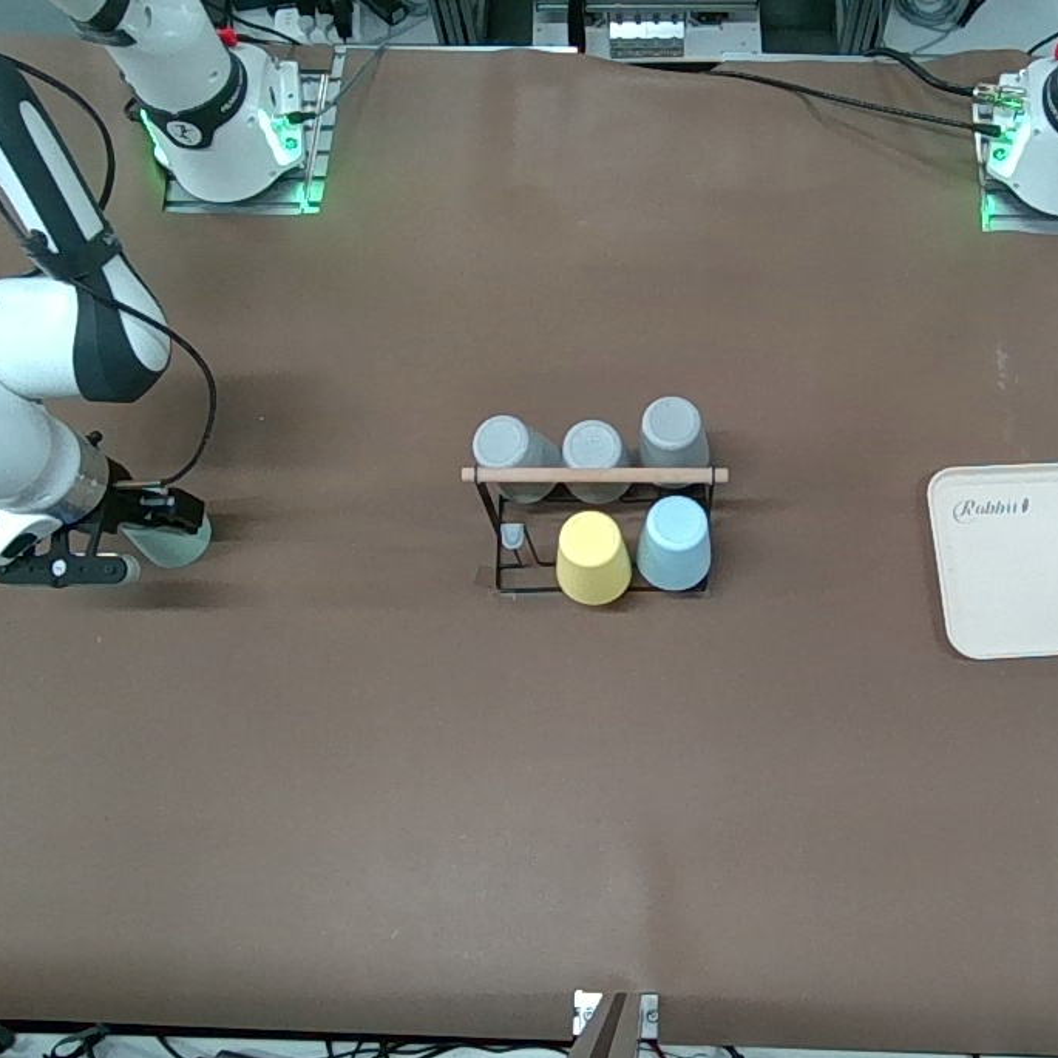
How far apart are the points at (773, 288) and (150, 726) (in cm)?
86.5
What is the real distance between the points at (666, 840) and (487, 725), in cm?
22.1
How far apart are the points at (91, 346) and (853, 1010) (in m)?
0.886
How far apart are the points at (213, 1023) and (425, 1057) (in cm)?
20.5
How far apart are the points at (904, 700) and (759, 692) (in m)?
0.154
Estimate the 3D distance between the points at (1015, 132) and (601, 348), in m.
0.586
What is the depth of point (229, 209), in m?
1.274
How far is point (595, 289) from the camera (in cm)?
123.0
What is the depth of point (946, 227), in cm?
125.8
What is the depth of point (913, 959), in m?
0.985
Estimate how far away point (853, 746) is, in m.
1.049
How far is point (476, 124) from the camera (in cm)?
130.8
